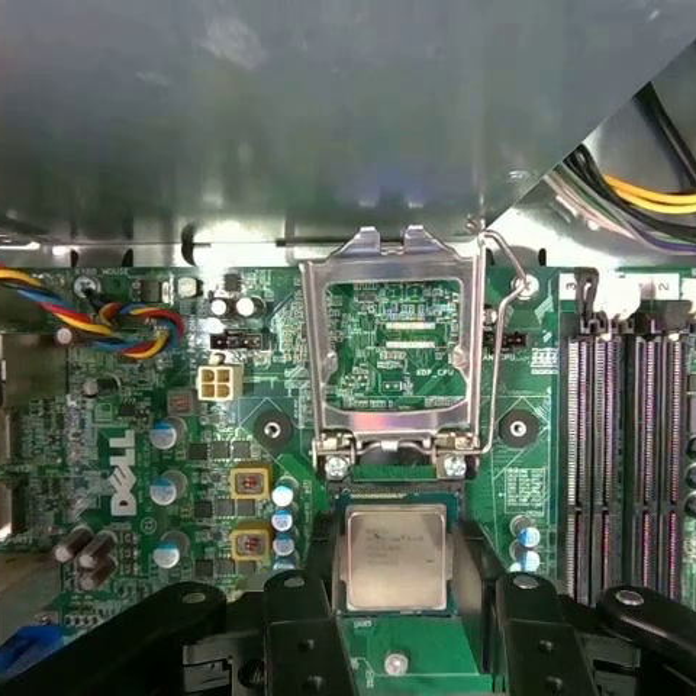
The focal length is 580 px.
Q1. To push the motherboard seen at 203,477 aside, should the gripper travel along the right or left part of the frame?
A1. left

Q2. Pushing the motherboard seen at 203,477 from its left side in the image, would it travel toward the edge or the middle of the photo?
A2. the middle

